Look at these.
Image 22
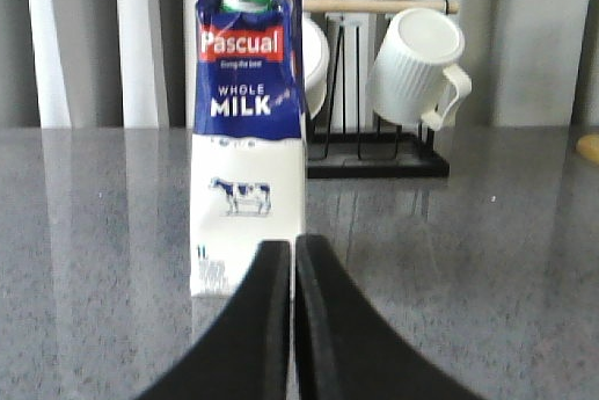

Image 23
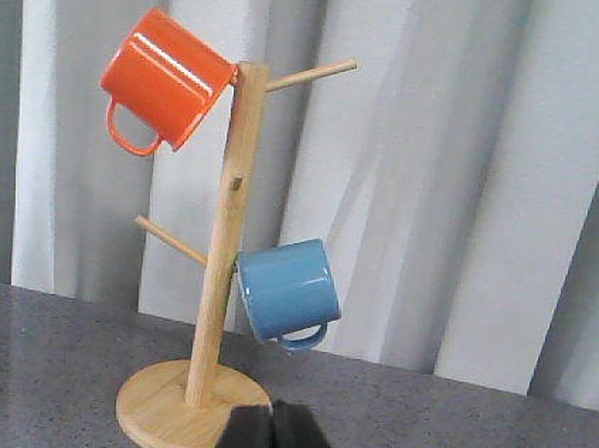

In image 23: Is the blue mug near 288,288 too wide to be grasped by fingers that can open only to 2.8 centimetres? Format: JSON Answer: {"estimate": true}
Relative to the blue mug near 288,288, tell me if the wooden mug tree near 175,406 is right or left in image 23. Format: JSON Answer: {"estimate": "left"}
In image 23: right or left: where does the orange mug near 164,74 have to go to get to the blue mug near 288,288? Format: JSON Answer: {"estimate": "right"}
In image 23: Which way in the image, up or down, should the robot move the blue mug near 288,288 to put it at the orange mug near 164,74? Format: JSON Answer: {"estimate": "up"}
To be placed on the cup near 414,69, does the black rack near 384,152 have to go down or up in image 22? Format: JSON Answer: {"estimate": "up"}
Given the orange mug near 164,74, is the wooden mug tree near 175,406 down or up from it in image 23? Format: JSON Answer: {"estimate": "down"}
